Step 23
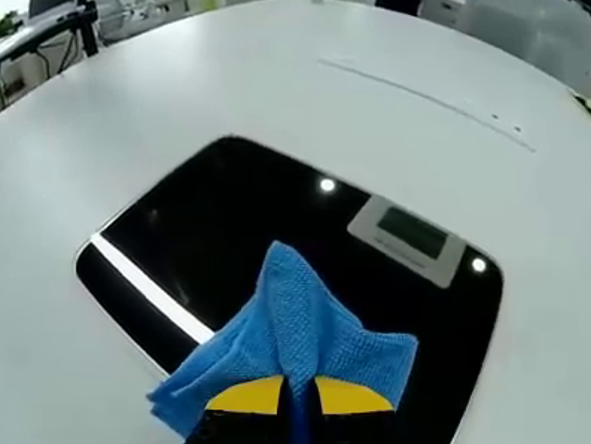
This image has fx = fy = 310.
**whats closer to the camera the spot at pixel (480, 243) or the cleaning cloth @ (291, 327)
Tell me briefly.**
The cleaning cloth @ (291, 327) is closer.

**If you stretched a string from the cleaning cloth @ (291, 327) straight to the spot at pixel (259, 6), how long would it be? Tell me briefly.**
Somewhere around 87.1 centimetres.

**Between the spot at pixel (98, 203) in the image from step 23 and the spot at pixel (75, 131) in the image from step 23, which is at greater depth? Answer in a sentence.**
My answer is the spot at pixel (75, 131) in the image from step 23.

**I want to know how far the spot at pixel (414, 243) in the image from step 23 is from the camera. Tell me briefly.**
About 18.2 centimetres from the camera.

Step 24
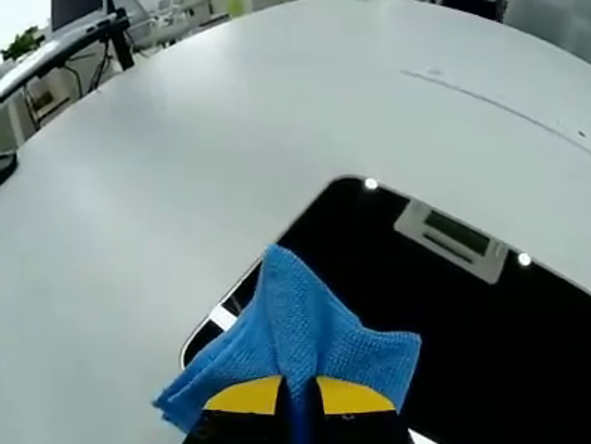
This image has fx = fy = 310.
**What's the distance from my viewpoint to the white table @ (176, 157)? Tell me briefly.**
Depth: 26.8 centimetres.

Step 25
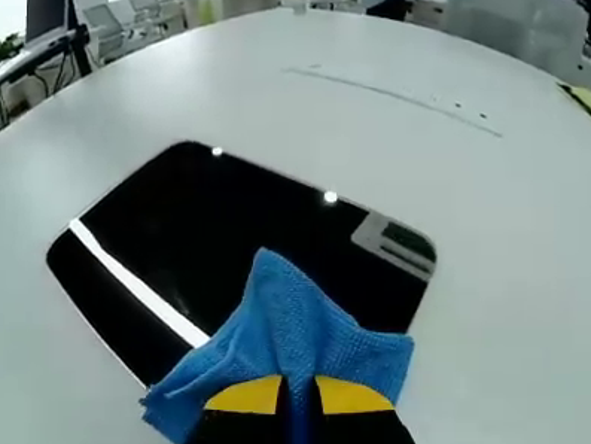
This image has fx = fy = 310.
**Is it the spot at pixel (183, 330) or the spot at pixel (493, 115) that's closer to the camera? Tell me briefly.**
It's the spot at pixel (183, 330).

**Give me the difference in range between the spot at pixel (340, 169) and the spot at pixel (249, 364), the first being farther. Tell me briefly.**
13.6 centimetres more distance.

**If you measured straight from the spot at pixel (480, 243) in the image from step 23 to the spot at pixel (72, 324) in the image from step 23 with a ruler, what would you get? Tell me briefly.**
Roughly 26.8 centimetres.

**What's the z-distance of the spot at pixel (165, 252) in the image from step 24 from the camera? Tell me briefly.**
Maybe 19.8 centimetres.

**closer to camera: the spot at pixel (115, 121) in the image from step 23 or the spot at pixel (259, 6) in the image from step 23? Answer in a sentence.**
The spot at pixel (115, 121) in the image from step 23 is in front.

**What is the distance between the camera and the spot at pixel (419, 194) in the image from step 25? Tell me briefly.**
Close to 23.1 centimetres.

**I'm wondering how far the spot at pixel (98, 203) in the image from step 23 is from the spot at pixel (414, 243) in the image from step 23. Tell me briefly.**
It's about 22.5 centimetres.

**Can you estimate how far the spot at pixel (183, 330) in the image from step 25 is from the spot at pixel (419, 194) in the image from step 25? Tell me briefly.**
That's roughly 19.1 centimetres.

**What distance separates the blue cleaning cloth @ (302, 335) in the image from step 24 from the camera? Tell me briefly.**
It's about 12.0 centimetres away.

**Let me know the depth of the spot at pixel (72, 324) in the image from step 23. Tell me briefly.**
It's roughly 14.2 centimetres from the lens.

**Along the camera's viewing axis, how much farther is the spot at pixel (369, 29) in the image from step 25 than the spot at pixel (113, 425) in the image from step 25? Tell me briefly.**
by 54.9 centimetres

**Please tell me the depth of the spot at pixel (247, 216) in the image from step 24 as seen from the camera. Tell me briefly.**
Around 21.2 centimetres.

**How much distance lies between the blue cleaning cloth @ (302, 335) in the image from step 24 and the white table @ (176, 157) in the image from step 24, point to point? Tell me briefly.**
Around 21.3 centimetres, point to point.

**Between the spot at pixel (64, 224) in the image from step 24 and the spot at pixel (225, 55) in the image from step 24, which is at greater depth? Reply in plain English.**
Farther: the spot at pixel (225, 55) in the image from step 24

